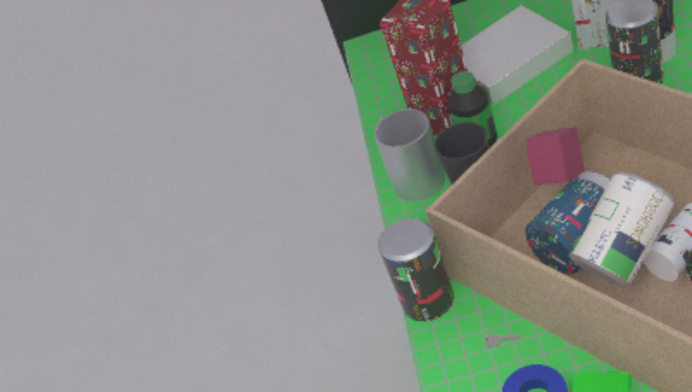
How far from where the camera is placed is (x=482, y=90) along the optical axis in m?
1.38

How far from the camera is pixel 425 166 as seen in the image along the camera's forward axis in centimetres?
134.8

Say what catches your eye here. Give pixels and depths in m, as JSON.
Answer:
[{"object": "can", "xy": [416, 268], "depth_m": 1.162}, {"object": "box", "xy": [515, 52], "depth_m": 1.492}]

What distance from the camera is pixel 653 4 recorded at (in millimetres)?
1336

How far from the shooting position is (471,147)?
4.418 feet

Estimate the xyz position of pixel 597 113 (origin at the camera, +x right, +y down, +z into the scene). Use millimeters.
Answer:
(328, -107, 1342)

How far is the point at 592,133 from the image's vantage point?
1.37 m

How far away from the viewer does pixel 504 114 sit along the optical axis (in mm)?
1457

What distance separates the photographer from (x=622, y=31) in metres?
1.33

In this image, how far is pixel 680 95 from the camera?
1207 mm
